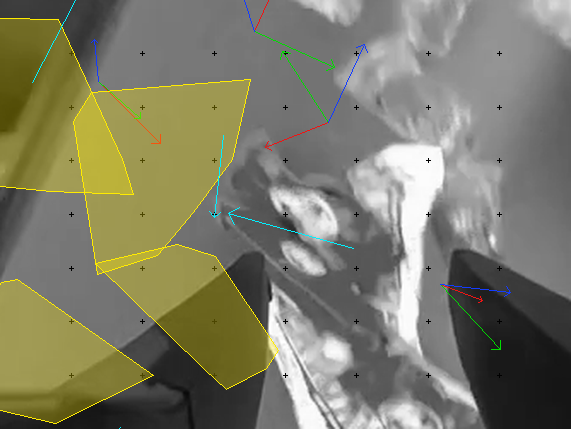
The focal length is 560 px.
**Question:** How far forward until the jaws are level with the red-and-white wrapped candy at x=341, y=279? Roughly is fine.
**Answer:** 11 cm.

